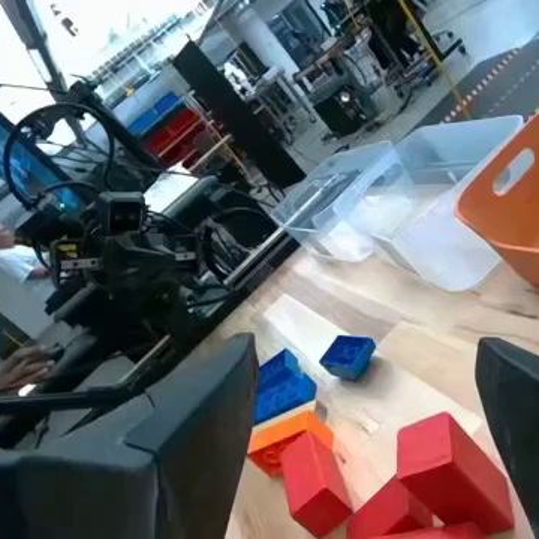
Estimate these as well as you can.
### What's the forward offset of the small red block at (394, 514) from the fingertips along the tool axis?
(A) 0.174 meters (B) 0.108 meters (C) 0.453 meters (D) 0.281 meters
(B)

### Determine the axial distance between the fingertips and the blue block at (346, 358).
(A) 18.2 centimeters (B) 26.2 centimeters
(B)

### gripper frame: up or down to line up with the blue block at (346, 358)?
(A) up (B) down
(B)

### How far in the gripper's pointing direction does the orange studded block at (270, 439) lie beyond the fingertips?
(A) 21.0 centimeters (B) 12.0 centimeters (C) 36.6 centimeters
(A)

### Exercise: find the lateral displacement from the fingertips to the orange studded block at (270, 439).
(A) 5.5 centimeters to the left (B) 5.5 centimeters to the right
(A)

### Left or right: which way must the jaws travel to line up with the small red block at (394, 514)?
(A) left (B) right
(B)

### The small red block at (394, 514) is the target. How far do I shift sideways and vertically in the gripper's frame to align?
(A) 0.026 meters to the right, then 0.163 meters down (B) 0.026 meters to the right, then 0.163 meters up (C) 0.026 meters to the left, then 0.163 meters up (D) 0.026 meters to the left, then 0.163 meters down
(A)

